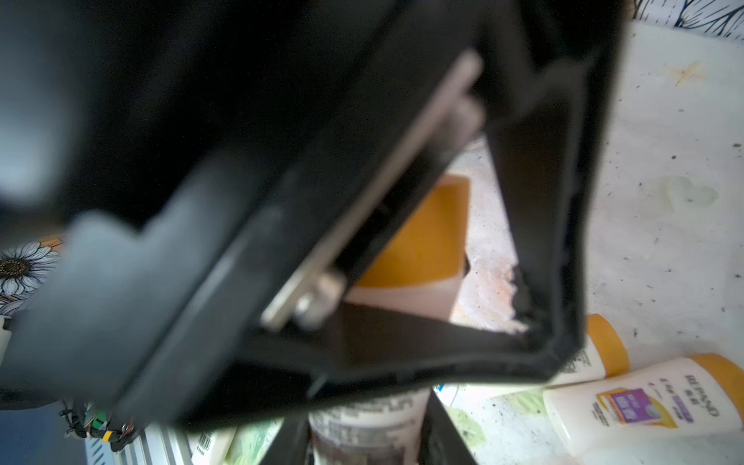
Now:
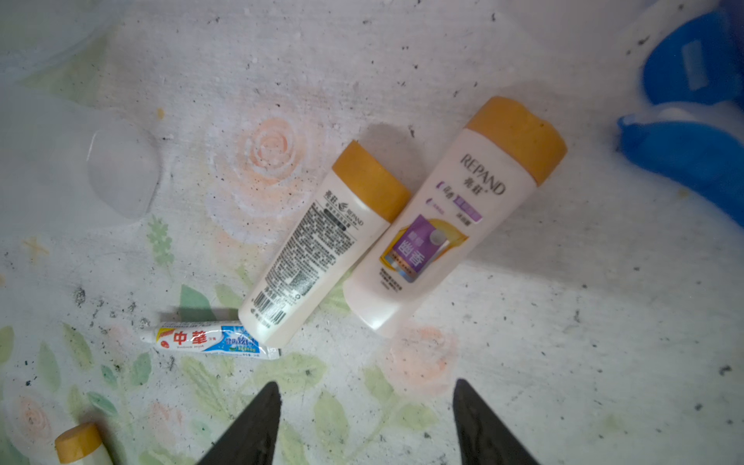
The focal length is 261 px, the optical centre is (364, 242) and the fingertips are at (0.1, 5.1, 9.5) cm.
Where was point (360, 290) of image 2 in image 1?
[567, 405]
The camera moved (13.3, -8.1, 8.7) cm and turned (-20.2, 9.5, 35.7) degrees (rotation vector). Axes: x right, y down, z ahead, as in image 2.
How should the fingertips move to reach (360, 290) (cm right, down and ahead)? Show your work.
Match in image 1: (567, 405)
Lens distortion: small
Corrected for the turn = (567, 405) rotated by (20.2, -9.5, -35.7) degrees = (518, 184)
Disparity in x = 518 - 360 = 158 px
Pixels from centre = 518 - 364 = 154 px
Depth = (focal length * move right - pixels from centre * move ahead) / disparity = (261 * 13.3 - 154 * 8.7) / 158 = (3471.3 - 1339.8) / 158 = 2131.5 / 158 = 13.5 cm
Right of the camera ≈ -0.2 cm
Down from the camera ≈ 2.3 cm
Offset = (right, down, depth) - fingertips = (-0.2, 2.3, 13.5) - (0.1, 5.1, 9.5) = (-0.3, -2.8, 4.0) cm
Between the fingers? no
